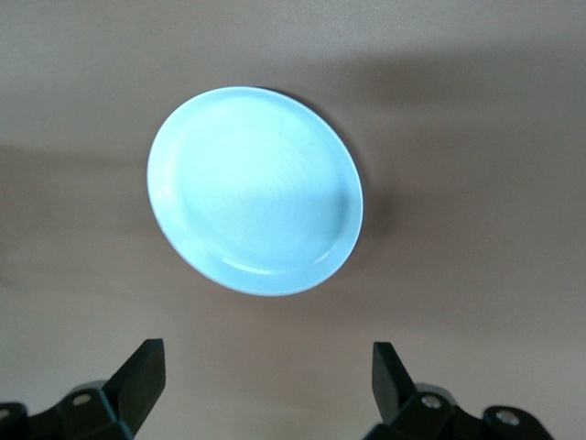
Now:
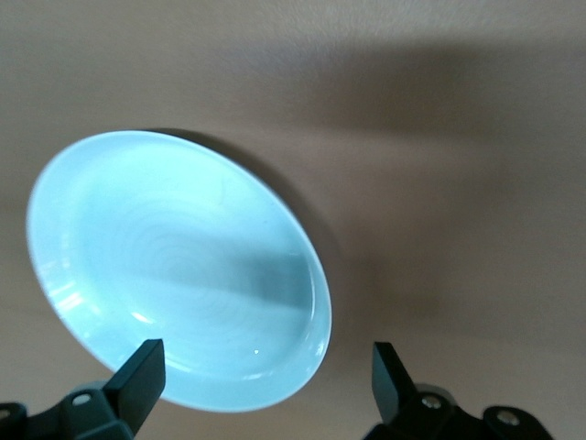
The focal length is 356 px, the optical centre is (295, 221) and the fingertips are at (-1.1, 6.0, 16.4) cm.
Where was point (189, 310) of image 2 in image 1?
[257, 220]
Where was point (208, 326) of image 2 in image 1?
[271, 232]
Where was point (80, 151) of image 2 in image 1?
[186, 107]
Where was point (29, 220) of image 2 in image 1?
[148, 165]
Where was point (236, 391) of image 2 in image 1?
[293, 279]
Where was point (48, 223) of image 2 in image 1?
[159, 163]
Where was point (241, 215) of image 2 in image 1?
[294, 141]
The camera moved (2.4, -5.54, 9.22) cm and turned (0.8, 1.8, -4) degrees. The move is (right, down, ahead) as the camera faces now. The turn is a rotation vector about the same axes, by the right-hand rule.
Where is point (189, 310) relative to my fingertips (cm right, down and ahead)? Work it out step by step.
In image 1: (257, 220)
Lens distortion: small
Corrected for the turn = (257, 220) rotated by (-0.8, -1.8, 4) degrees = (246, 222)
Shift in y = 222 − 310 = -88 px
Pixels from centre = 222 − 221 = 1 px
Depth = (focal length × move down − pixels from centre × move ahead) / shift = (356 × (-5.54) − 1 × 9.22) / (-88) = (-1972.24 − 9.22) / (-88) = -1981.46 / (-88) = 22.5 cm
Right of the camera = (x − centre x) × depth / focal length = (189 − 295) × 22.5 / 356 = -6.7 cm
Down from the camera = (y − centre y) × depth / focal length = (310 − 221) × 22.5 / 356 = 5.6 cm
From the fingertips = (right, down, depth) − fingertips = (-6.7, 5.6, 22.5) − (-1.1, 6.0, 16.4) = (-5.6, -0.4, 6.1) cm
Would closing now pinch that exact spot? no
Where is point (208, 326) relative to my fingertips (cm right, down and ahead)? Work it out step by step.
In image 1: (271, 232)
Lens distortion: small
Corrected for the turn = (271, 232) rotated by (-0.8, -1.8, 4) degrees = (259, 235)
Shift in y = 235 − 326 = -91 px
Pixels from centre = 235 − 221 = 14 px
Depth = (focal length × move down − pixels from centre × move ahead) / shift = (356 × (-5.54) − 14 × 9.22) / (-91) = (-1972.24 − 129.08) / (-91) = -2101.32 / (-91) = 23.1 cm
Right of the camera = (x − centre x) × depth / focal length = (208 − 295) × 23.1 / 356 = -5.6 cm
Down from the camera = (y − centre y) × depth / focal length = (326 − 221) × 23.1 / 356 = 6.8 cm
From the fingertips = (right, down, depth) − fingertips = (-5.6, 6.8, 23.1) − (-1.1, 6.0, 16.4) = (-4.5, 0.8, 6.7) cm
Would closing now pinch that exact spot? no
